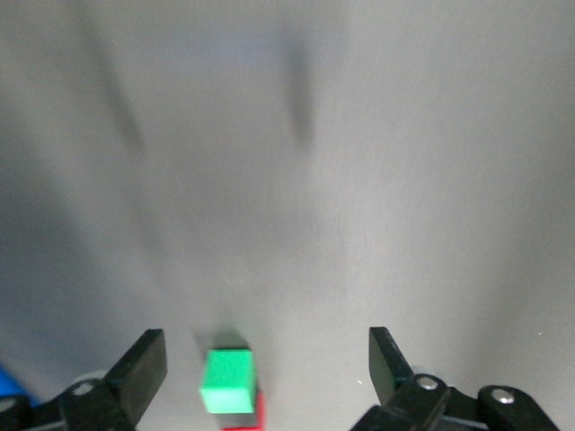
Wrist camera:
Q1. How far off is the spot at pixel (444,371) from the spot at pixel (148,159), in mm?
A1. roughly 305 mm

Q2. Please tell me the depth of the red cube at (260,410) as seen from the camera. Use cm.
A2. roughly 33.8 cm

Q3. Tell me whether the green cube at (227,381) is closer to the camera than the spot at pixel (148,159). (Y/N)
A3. N

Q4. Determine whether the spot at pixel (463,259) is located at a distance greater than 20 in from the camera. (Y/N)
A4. N

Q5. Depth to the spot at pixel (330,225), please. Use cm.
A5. roughly 22.8 cm

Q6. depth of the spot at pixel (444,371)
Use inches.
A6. roughly 12.4 in

